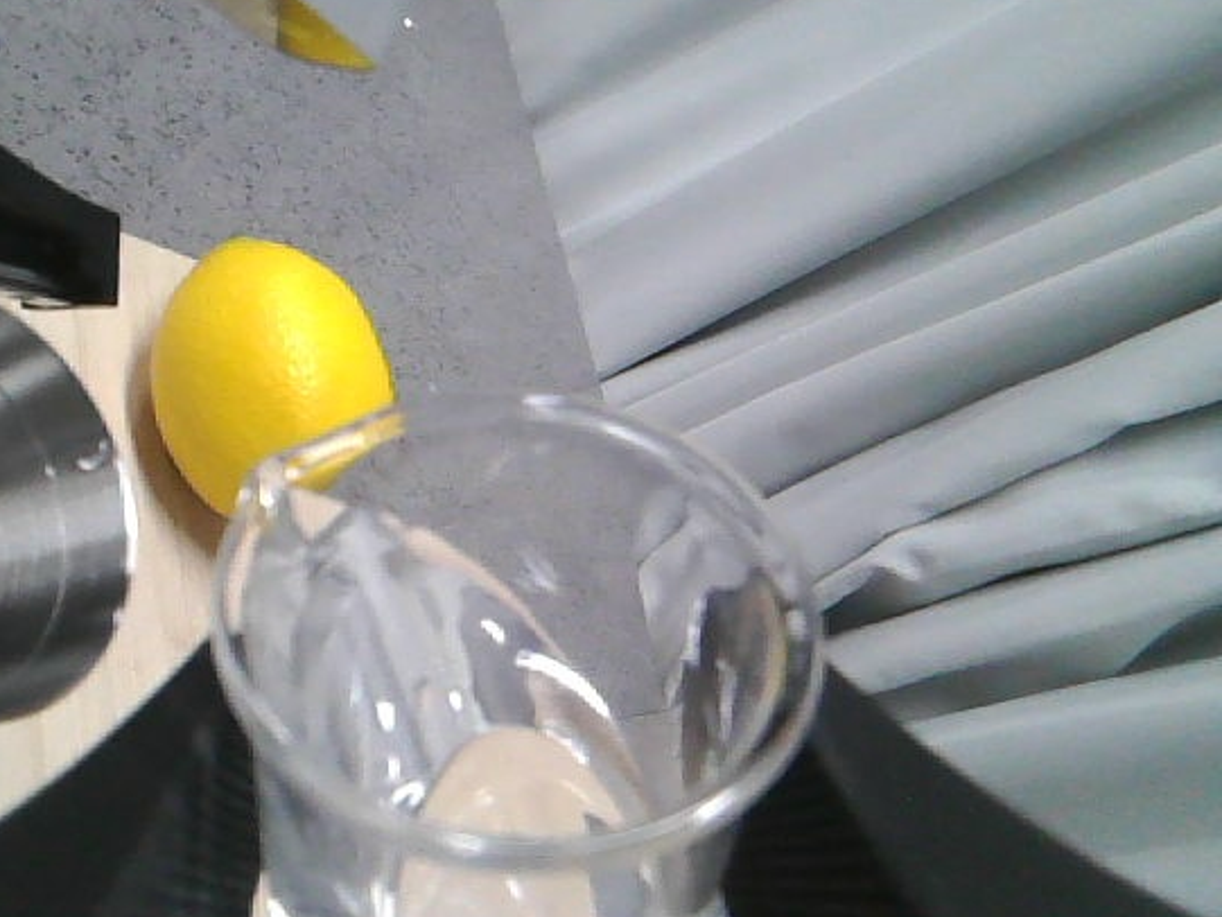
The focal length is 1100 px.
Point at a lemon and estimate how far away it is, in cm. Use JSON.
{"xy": [265, 360], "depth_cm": 29.2}
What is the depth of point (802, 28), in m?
0.705
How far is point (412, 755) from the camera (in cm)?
12.0
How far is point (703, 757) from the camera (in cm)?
10.3
